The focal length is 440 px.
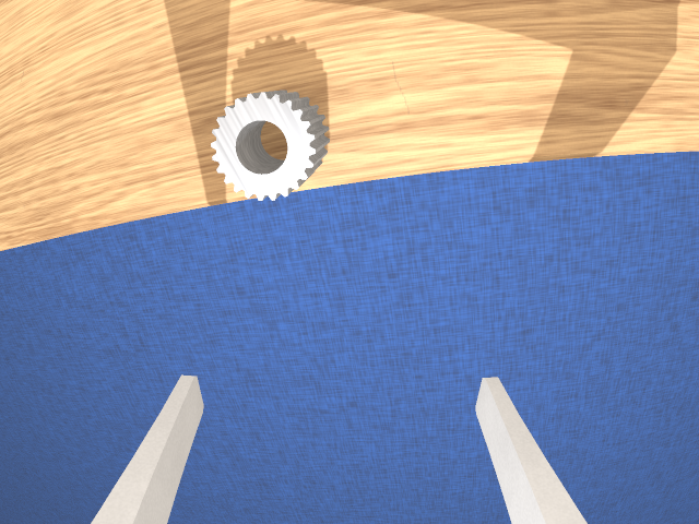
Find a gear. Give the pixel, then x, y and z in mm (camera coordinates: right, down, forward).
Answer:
(250, 152), at (-31, -34, 132)

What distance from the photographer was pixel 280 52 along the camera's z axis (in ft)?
0.42

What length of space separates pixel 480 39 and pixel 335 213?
0.86 metres

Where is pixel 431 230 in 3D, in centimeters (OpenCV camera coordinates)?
(18.4, -7.0, 96.7)

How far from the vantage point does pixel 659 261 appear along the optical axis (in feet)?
3.00

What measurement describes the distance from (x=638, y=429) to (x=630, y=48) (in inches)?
57.20

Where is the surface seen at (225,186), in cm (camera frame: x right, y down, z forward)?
(-4.4, -2.7, 15.0)

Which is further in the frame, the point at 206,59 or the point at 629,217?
the point at 629,217

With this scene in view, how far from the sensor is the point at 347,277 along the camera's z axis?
40.91 inches

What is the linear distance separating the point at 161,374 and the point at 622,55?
1397 mm

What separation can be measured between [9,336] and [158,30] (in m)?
1.78

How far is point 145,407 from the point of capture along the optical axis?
52.60 inches

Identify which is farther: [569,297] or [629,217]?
[569,297]

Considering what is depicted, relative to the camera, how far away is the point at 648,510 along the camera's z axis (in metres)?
1.30

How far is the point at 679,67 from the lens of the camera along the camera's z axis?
4.36 inches

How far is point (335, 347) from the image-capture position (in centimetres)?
112.4

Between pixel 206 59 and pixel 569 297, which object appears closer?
pixel 206 59

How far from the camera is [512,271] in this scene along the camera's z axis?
0.98 m
